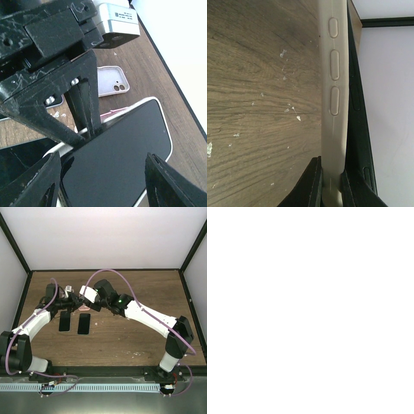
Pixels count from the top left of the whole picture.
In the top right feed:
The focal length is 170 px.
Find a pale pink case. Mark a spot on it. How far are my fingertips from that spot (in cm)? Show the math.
Where the fingertips would meet: pixel (330, 166), depth ≈ 9.5 cm
Pale pink case: pixel (334, 77), depth ≈ 6.8 cm
Forward = object depth - fingertip depth = 6.8 - 9.5 = -2.7 cm
Right of the fingertips ≈ 0.1 cm
Down from the fingertips ≈ -4.6 cm
Straight-line distance = √(forward² + right² + down²) = √((-2.7)² + 0.1² + (-4.6)²) = 5.3 cm
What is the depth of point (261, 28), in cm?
26.4
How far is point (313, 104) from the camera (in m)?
0.455
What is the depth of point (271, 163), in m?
0.330
